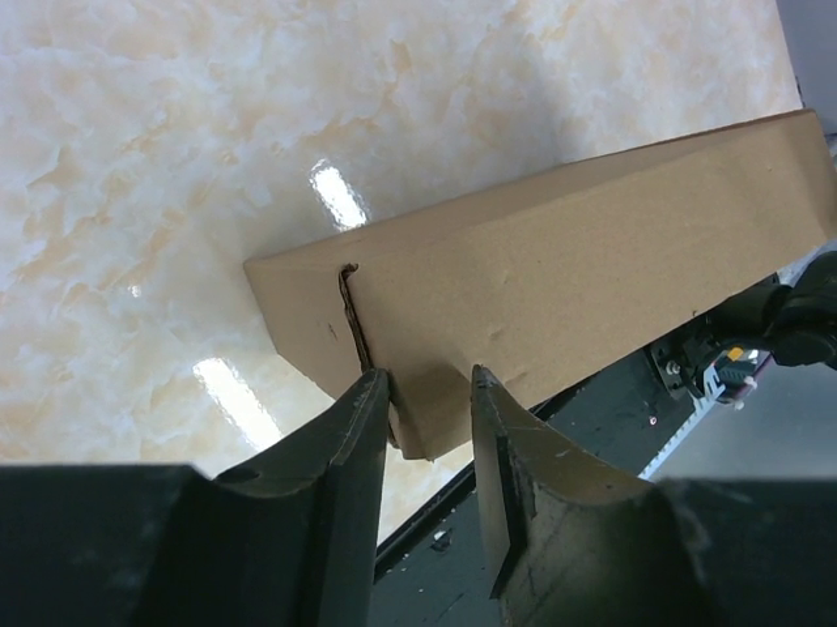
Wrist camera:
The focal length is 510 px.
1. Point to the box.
(589, 261)
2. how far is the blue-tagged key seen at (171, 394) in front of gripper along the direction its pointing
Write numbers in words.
Not in this picture.
